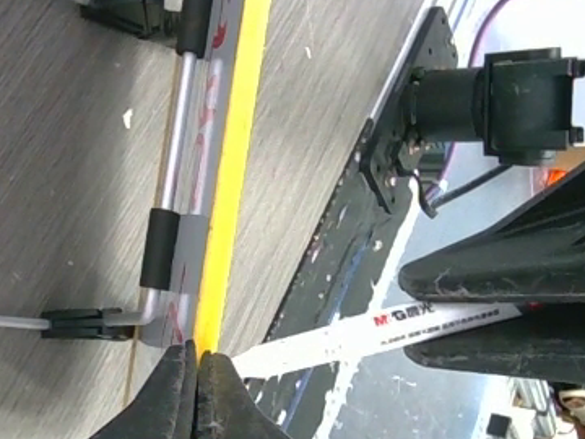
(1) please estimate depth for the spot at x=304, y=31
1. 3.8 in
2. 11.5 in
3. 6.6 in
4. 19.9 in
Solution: 4.
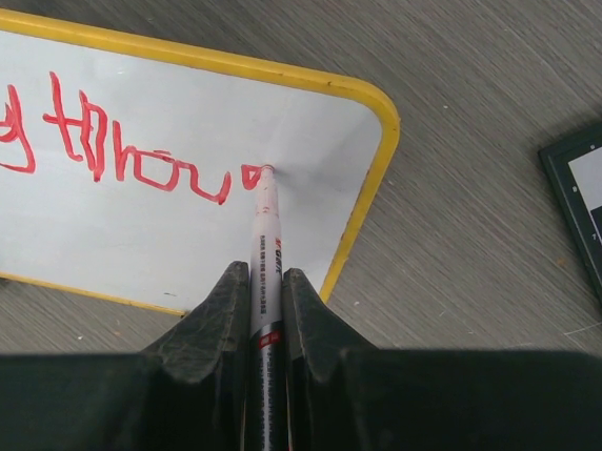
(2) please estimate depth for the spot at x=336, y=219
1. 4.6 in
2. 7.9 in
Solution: 2.
